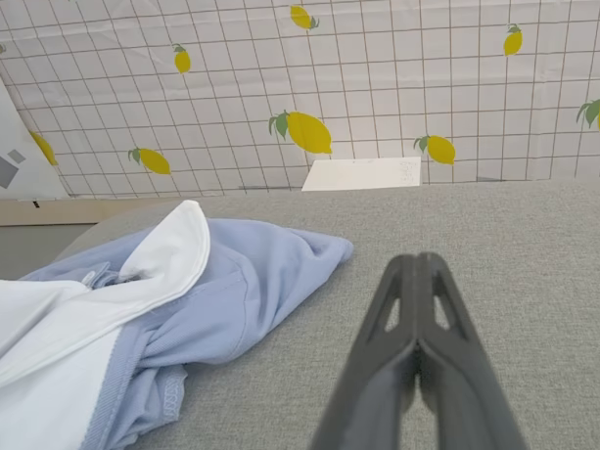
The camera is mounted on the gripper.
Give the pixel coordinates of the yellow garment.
No yellow garment in this image.

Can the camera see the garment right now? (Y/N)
Y.

